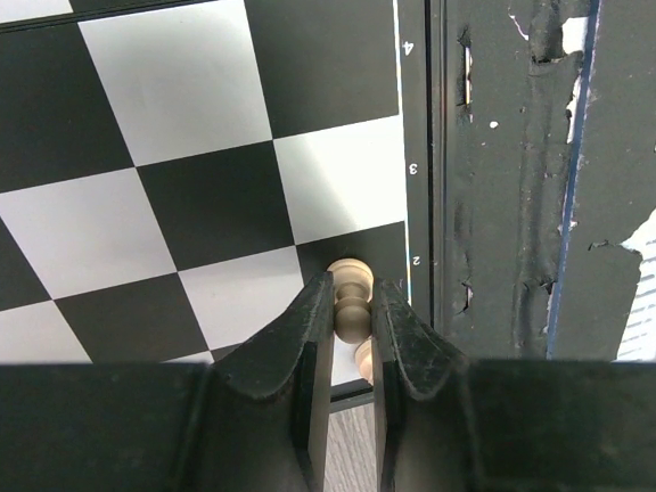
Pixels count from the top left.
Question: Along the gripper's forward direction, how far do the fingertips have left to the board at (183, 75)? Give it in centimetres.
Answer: 2.0 centimetres.

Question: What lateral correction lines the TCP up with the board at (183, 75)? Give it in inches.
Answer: Left: 1.5 inches.

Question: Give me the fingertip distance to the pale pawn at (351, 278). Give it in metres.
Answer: 0.004 metres.

